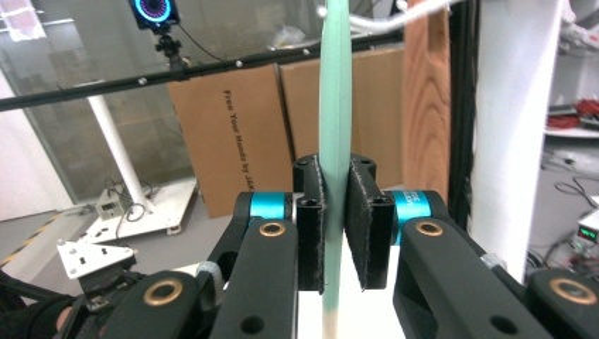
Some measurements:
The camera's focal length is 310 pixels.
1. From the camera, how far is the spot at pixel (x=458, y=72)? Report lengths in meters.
1.20m
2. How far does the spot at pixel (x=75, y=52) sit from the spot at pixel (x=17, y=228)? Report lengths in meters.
1.48m
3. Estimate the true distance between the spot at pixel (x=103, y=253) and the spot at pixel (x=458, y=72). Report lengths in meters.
1.29m
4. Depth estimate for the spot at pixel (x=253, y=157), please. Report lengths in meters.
2.00m
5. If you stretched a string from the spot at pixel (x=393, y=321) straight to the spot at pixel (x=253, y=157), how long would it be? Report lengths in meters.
1.63m
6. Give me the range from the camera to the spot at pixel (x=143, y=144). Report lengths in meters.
2.60m
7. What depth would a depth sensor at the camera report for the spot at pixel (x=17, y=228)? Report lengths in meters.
2.45m
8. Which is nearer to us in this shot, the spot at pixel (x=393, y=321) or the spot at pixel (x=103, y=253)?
The spot at pixel (x=103, y=253)
